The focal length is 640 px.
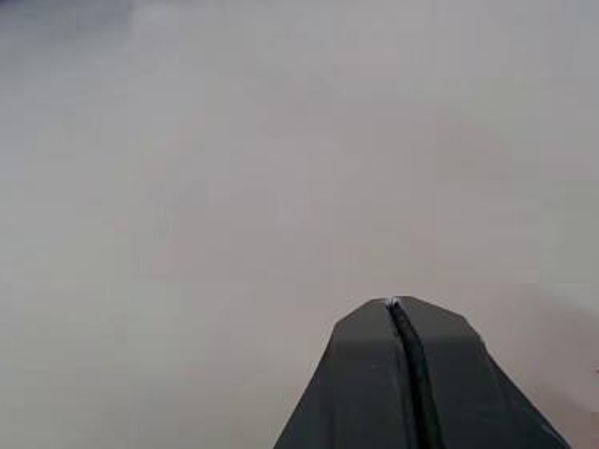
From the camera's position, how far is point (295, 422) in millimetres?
68

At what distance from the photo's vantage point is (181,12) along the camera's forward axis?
0.347 meters

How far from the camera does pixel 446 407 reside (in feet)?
0.211

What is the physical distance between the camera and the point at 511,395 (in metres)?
0.067

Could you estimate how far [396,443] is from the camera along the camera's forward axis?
2.41 inches

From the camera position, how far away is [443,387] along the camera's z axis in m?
0.067

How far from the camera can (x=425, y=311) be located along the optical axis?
3.33 inches

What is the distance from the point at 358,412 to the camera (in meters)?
0.065
